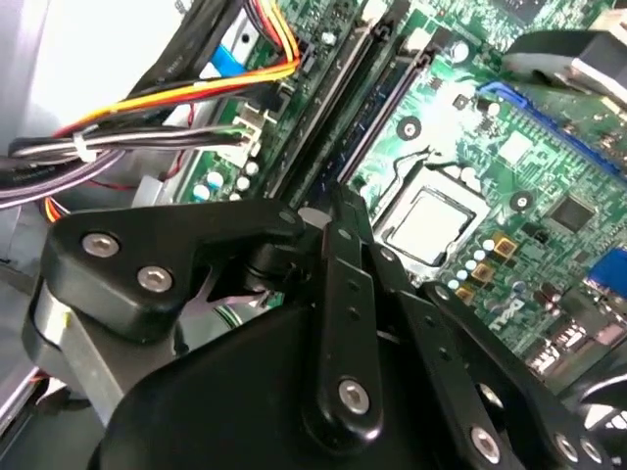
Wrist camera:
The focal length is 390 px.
Measured from the camera, the closer of point column 137, row 307 and point column 214, row 130 is point column 137, row 307.
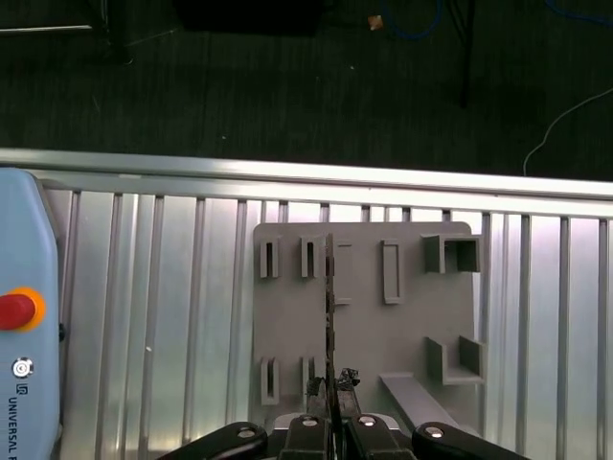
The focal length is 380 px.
Measured from the camera, the closer of point column 180, row 398 and point column 190, row 137 is point column 180, row 398.
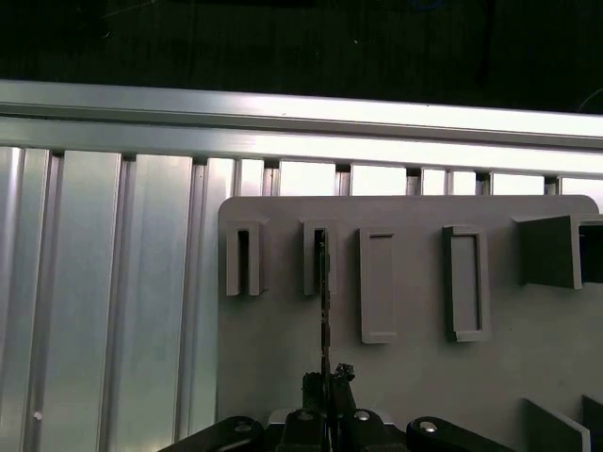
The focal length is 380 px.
Measured from the camera, the closer of point column 357, row 120 and point column 290, row 433 is point column 290, row 433.
